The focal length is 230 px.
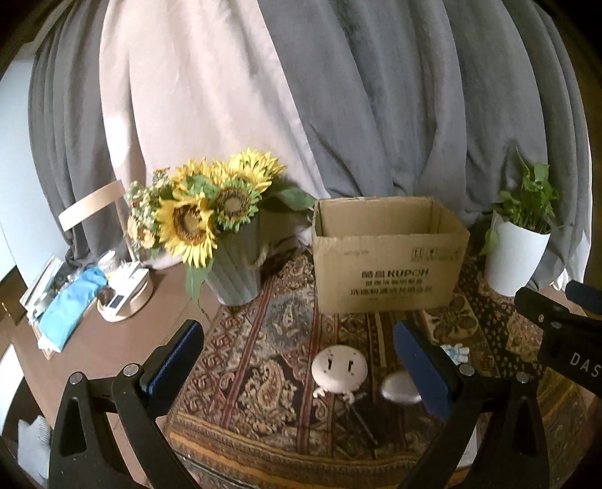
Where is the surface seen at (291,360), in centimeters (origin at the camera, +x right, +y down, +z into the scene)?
(-1.0, 15.1, 30.7)

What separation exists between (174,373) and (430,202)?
450 millimetres

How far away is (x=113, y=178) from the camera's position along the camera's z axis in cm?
48.6

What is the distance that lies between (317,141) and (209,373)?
47.6 cm

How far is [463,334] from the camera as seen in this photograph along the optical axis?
0.932 ft

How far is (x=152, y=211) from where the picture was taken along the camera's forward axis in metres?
0.269

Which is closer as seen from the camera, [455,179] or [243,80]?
[243,80]

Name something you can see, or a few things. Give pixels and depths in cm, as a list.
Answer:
- open box [388,260]: 29.8 cm
- rug [263,339]: 34.8 cm

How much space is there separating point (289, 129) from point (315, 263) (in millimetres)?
281

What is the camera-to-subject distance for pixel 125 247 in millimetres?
578

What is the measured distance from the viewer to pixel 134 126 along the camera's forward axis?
39.8 cm

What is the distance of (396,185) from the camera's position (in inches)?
16.75

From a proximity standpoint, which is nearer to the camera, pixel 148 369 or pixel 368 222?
pixel 148 369

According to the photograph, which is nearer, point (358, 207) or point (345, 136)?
point (345, 136)

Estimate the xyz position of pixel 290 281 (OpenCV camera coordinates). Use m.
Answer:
(-0.016, 0.053, 0.466)

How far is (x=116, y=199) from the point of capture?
1.149ft

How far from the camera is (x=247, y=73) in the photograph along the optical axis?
1.012 ft

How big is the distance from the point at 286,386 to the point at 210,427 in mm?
120
